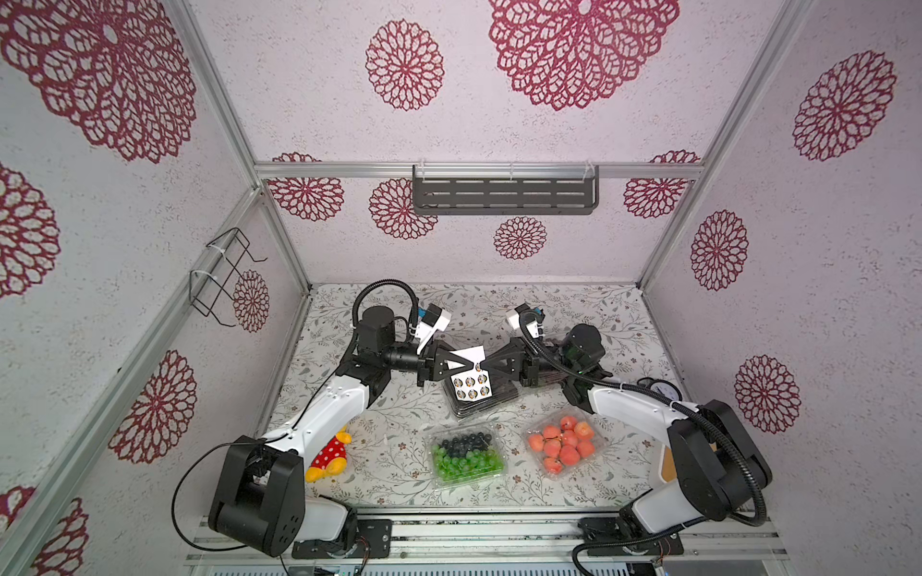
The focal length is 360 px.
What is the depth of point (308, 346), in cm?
107.9
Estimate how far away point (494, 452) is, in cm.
82.1
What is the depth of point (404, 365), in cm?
67.7
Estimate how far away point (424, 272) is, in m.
1.250
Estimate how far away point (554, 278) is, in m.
1.275
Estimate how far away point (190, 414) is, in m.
0.754
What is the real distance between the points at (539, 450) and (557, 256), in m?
0.645
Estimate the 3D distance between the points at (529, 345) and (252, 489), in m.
0.495
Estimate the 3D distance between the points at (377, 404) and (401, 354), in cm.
34.7
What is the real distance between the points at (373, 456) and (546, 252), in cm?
81.4
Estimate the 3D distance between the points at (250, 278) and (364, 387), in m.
0.599
